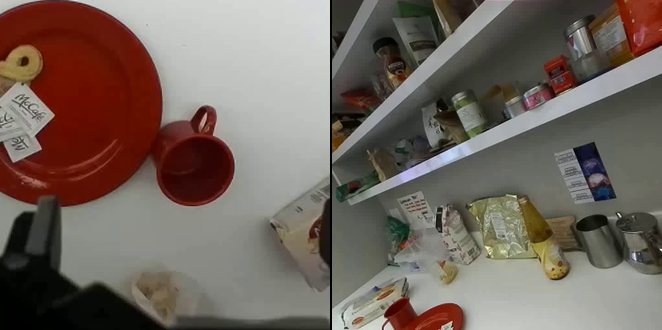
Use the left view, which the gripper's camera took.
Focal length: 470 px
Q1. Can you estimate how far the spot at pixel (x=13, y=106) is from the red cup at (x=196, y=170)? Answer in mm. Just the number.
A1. 253

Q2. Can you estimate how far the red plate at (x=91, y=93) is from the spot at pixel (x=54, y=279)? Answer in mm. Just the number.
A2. 502

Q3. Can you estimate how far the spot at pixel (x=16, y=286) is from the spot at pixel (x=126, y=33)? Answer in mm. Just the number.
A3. 491

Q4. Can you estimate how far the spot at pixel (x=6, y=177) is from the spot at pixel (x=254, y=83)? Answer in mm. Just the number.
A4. 341

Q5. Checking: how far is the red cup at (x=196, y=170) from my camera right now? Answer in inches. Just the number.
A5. 25.3

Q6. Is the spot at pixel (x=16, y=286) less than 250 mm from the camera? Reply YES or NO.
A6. YES.

